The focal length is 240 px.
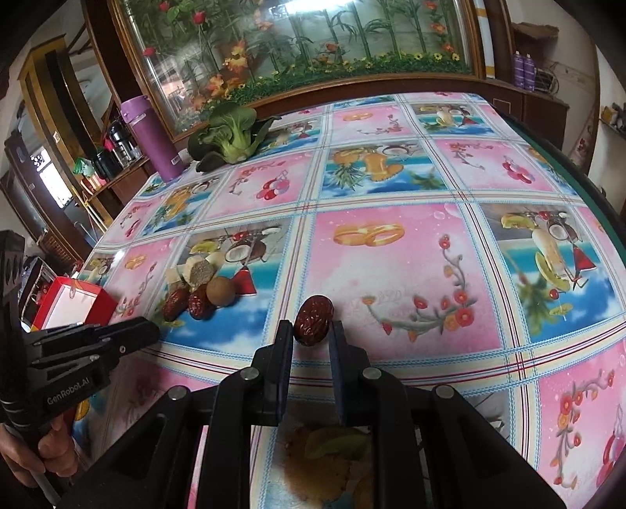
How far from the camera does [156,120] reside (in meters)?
0.359

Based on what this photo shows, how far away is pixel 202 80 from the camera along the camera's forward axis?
2.996 ft

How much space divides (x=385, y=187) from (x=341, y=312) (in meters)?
0.132

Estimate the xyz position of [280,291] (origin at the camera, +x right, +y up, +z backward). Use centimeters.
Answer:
(-2.0, -1.8, -16.3)

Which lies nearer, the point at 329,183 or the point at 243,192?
the point at 329,183

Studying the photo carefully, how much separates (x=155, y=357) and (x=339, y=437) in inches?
5.82

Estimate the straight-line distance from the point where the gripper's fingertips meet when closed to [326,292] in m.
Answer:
0.031

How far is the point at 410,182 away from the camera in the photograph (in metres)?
0.206

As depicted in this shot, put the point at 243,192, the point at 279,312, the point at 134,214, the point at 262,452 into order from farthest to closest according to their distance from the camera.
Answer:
the point at 134,214 > the point at 243,192 > the point at 279,312 > the point at 262,452

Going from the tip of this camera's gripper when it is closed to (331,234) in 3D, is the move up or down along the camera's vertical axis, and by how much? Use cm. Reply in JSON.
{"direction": "up", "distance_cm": 6.0}

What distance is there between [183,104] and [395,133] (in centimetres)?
135.6

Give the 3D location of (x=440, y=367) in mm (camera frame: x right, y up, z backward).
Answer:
(67, -53, -102)

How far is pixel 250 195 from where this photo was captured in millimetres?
265

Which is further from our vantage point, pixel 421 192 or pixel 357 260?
pixel 421 192

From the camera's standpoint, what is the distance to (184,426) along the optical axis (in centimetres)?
5.3

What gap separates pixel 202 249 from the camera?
0.728ft

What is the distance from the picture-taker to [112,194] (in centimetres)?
149.2

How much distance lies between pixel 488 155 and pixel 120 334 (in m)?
0.400

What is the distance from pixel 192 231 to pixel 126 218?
277 millimetres

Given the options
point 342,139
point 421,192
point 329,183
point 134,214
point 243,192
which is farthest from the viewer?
point 134,214

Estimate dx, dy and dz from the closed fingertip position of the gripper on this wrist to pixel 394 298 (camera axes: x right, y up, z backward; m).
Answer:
(0.049, 0.016, -0.007)

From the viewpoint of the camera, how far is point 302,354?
0.422 feet

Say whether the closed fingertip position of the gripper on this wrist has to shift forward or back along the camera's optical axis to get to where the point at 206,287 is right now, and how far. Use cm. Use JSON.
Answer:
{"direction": "forward", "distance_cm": 3.5}

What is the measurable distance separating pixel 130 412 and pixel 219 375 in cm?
9.4

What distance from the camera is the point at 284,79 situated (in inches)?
37.41

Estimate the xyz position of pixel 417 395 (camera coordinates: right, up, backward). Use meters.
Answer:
(0.037, -0.045, -0.069)

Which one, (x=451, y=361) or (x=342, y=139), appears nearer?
(x=451, y=361)
